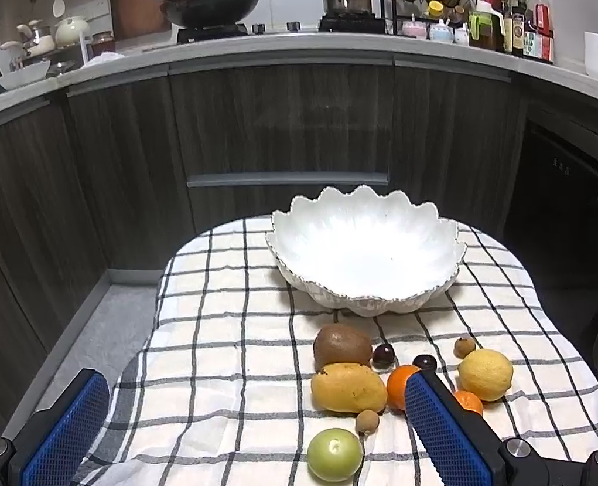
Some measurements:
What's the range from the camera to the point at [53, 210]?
About 898 millimeters from the camera.

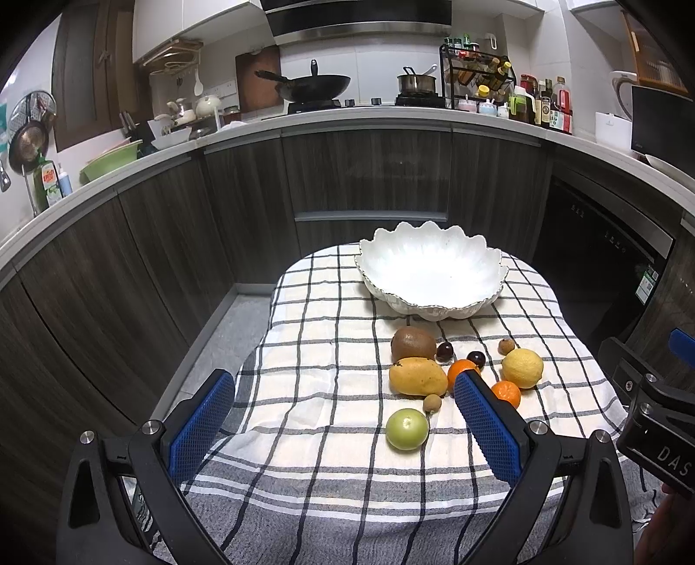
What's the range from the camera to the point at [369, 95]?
About 1112 millimeters from the camera.

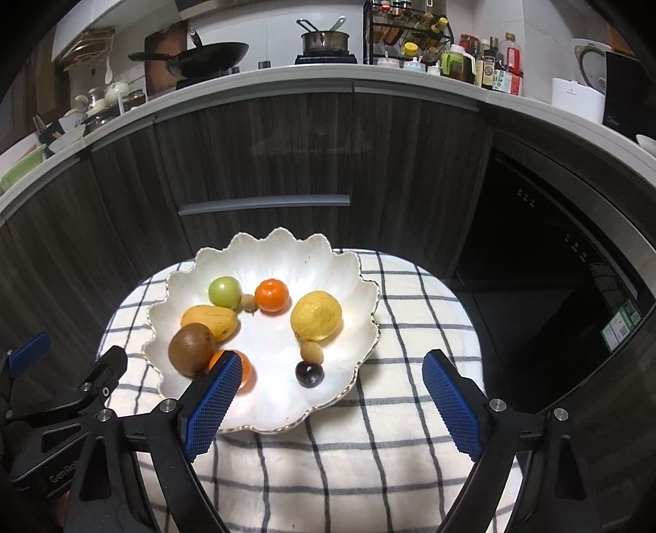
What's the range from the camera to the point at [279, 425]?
About 189 millimeters from the camera.

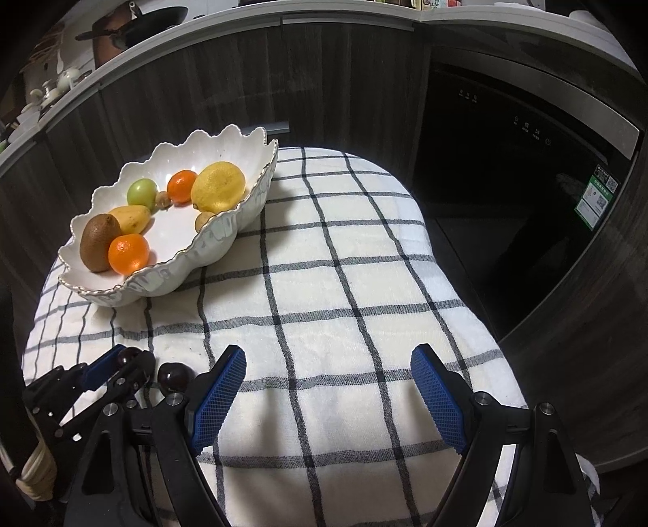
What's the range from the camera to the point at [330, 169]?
About 320 millimeters from the camera.

